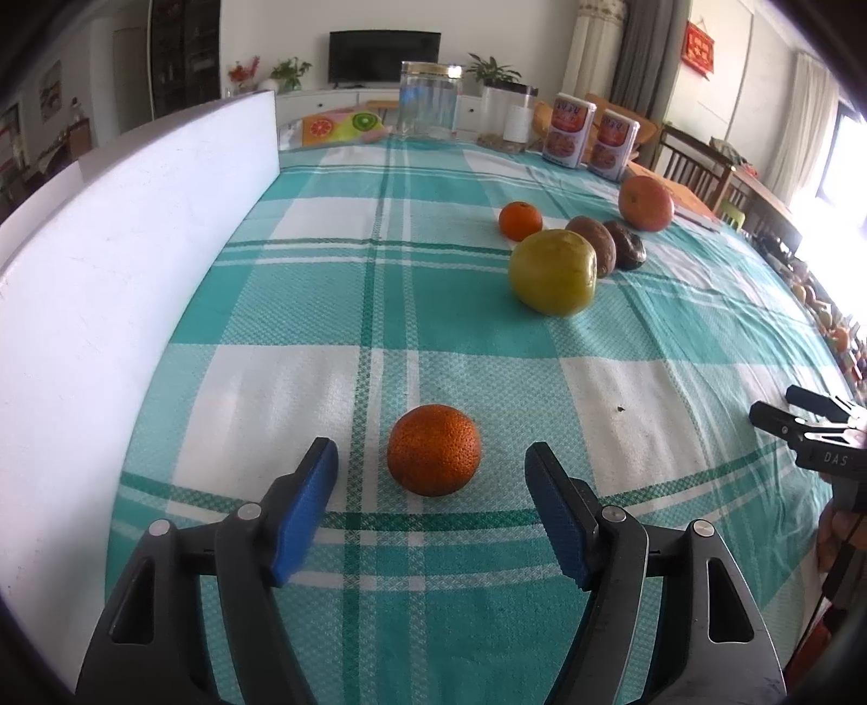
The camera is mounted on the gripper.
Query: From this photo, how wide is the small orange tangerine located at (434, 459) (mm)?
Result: It measures about 32 millimeters.
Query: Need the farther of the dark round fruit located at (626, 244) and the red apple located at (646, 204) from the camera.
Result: The red apple, by depth.
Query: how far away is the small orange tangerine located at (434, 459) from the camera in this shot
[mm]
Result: Roughly 102 millimeters.
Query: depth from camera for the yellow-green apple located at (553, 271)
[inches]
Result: Somewhere near 6.1 inches.
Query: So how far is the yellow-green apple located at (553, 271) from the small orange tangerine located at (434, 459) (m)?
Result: They're about 0.110 meters apart.
